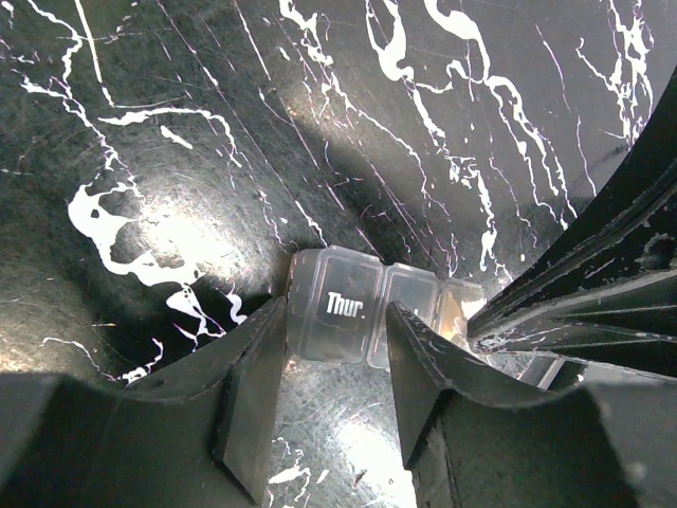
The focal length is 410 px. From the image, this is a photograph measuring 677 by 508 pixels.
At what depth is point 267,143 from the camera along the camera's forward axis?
149mm

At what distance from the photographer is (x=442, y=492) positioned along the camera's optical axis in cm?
7.3

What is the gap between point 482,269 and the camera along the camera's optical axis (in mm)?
210

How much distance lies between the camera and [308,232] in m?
0.159

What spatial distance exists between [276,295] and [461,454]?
0.102m

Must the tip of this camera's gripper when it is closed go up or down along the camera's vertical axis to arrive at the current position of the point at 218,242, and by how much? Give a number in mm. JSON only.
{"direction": "up", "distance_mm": 24}

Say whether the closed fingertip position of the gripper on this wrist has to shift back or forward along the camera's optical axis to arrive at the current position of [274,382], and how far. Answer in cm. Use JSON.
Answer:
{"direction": "back", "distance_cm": 1.9}

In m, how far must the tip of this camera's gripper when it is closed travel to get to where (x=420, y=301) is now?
0.034

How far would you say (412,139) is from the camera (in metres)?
0.183

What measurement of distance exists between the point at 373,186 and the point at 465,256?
63 millimetres

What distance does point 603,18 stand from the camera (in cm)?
25.5

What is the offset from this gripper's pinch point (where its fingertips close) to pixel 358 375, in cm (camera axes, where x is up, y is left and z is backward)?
(-3.0, -1.0, -2.5)

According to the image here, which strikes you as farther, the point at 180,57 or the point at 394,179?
the point at 394,179

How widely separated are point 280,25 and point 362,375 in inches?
5.53

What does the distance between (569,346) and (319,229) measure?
10.0 centimetres

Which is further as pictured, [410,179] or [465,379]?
[410,179]

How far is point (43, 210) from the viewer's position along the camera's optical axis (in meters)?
0.116

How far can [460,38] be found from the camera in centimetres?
19.5

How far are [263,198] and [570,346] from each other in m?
0.121

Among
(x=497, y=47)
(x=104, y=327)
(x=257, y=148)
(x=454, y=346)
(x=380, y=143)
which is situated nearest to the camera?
(x=454, y=346)

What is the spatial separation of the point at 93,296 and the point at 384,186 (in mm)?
115

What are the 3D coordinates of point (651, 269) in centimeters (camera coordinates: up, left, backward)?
(-0.3, -8.0, -10.5)

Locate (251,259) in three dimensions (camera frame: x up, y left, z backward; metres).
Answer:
(-0.001, 0.032, -0.148)

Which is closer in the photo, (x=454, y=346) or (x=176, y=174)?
(x=454, y=346)

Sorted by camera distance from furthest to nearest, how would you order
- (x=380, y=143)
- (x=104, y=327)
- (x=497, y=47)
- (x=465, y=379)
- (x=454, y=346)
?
(x=497, y=47)
(x=380, y=143)
(x=104, y=327)
(x=454, y=346)
(x=465, y=379)

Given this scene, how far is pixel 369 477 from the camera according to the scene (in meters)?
0.180

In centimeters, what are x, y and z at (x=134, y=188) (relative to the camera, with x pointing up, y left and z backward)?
(2.2, 6.4, -12.8)
